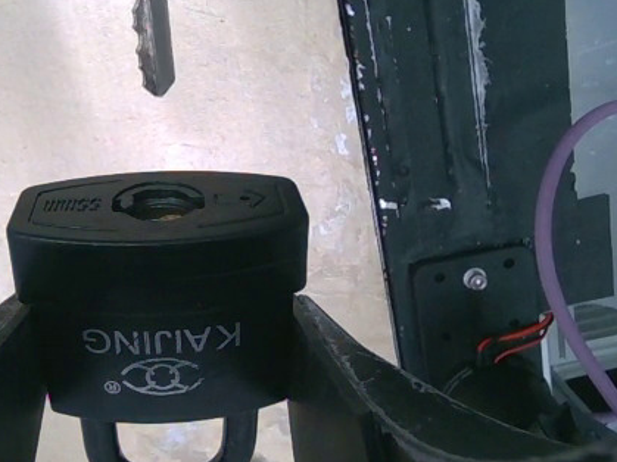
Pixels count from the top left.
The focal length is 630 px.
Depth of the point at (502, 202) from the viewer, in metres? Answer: 0.380 m
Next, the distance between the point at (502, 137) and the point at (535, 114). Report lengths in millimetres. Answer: 21 mm
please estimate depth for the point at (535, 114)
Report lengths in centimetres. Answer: 36.3 cm
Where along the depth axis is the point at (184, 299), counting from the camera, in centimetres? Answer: 11.6 cm
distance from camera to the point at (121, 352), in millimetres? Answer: 120 mm
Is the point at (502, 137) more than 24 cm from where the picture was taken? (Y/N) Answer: Y
